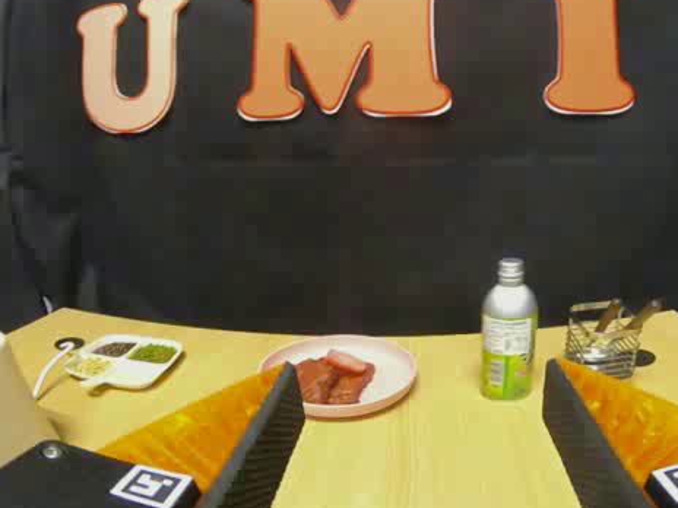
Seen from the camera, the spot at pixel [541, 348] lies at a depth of 63.5 cm.
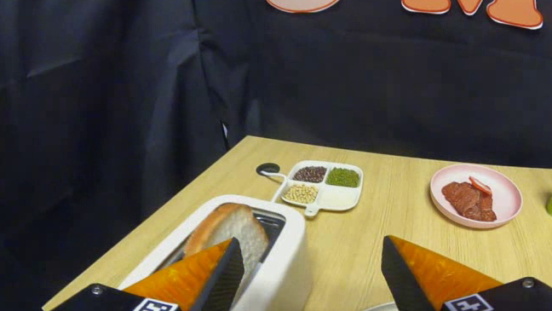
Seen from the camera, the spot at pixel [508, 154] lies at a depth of 57.4 cm.
